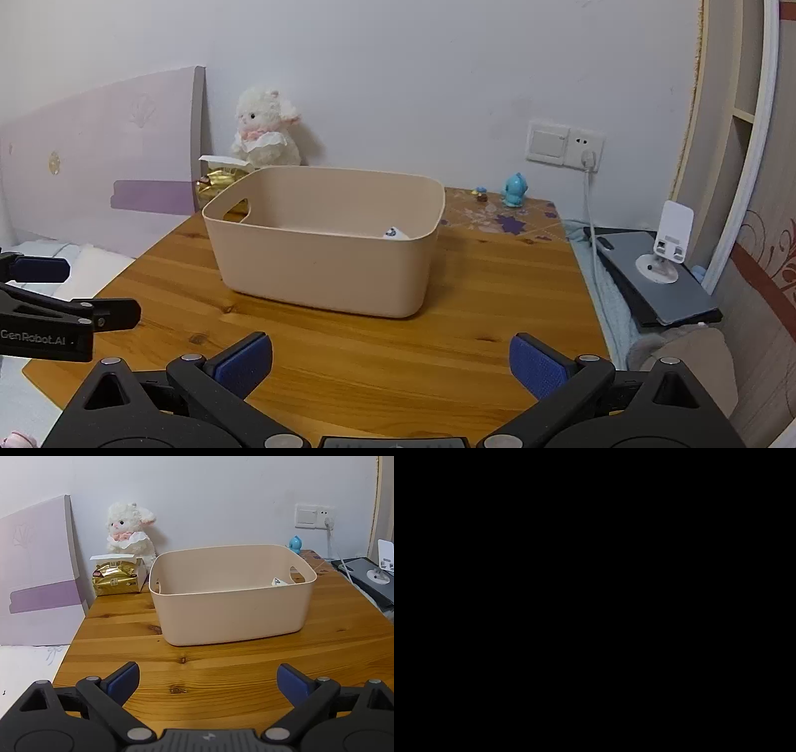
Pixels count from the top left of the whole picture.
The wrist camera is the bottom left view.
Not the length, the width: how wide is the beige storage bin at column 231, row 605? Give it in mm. I'd estimate 268mm.
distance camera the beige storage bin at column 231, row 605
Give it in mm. Close to 364mm.
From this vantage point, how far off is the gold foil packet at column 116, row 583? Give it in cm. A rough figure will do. I'd say 59cm.
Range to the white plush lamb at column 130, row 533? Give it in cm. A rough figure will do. The depth is 64cm.
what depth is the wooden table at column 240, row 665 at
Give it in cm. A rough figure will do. Maybe 39cm.
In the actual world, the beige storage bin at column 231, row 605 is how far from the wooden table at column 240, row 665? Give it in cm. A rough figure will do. Just about 10cm.
